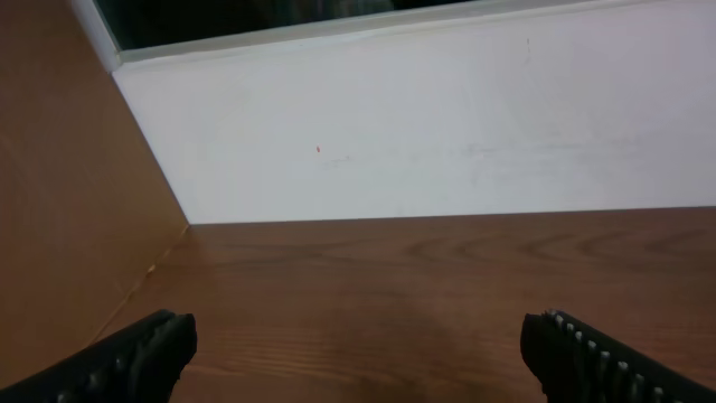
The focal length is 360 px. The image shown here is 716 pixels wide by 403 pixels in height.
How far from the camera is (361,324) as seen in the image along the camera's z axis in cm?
55.1

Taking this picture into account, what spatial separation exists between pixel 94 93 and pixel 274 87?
31.0 cm

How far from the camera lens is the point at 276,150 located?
0.702m

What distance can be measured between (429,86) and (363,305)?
0.370 metres

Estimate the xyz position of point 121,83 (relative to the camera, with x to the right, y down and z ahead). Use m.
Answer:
(-0.441, -0.218, 0.662)

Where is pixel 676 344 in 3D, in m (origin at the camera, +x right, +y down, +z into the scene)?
(0.400, 0.180, 0.456)

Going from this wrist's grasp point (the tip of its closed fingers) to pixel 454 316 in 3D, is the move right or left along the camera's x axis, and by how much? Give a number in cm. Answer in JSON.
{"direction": "right", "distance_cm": 14.0}

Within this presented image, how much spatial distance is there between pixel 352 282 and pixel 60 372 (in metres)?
0.573

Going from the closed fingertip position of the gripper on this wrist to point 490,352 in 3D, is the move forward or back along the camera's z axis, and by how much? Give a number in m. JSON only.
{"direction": "forward", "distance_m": 0.389}

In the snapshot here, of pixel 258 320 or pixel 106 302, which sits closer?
pixel 258 320

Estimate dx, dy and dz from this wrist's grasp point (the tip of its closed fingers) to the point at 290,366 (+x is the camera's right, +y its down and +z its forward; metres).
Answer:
(-0.098, 0.198, 0.415)

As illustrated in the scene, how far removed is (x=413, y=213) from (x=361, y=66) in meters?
0.306

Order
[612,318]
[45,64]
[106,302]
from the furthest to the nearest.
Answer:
[106,302]
[45,64]
[612,318]

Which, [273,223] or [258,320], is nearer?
[258,320]

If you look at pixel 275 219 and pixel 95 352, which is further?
pixel 275 219

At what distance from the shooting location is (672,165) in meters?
0.615

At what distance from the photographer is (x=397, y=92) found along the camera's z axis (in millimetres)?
608

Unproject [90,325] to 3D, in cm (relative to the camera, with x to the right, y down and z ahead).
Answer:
(-44.9, 20.4, 59.6)

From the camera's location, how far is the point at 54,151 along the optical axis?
1.809 feet

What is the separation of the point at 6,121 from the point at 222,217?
397 mm

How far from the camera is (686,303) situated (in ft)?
1.632

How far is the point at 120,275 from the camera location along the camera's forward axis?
0.655m

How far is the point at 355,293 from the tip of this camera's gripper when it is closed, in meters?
0.521

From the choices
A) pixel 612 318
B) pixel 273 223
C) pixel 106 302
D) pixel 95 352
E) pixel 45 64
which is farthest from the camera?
pixel 273 223

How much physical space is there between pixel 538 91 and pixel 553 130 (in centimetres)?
7.6

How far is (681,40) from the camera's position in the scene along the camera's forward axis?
512 mm

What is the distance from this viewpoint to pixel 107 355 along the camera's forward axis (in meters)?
0.071
